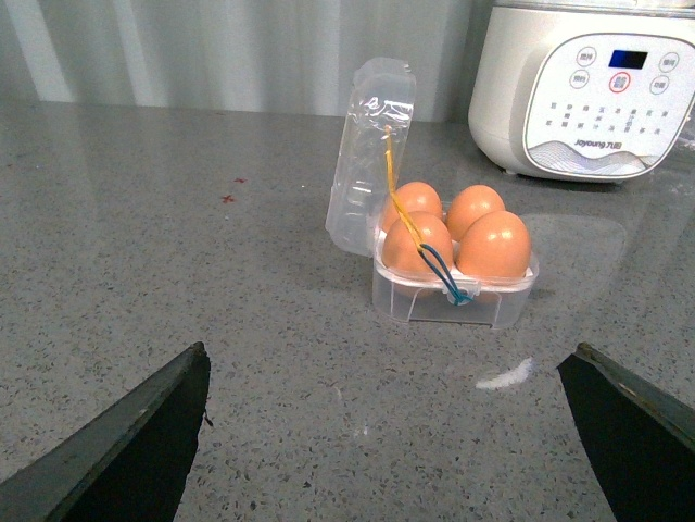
Can you tell how far the eggs @ [494, 245] is from the camera? approximately 244 millimetres
how far point [248, 374] from the eggs @ [494, 245] approximately 152 millimetres
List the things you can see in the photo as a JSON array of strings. ["brown eggs", "clear plastic egg case", "yellow and blue cord", "white kitchen appliance with a control panel", "speckled grey surface", "dark gripper fingers"]
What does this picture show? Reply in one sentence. Four brown eggs sit in an open clear plastic case on a speckled grey surface, with a white kitchen appliance behind them and two dark gripper fingers at the lower edges.
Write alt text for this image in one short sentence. An open clear case of brown eggs on a grey countertop near a white appliance.
Is point [664, 376] less than 500 millimetres out from the lens? Return a boolean. true
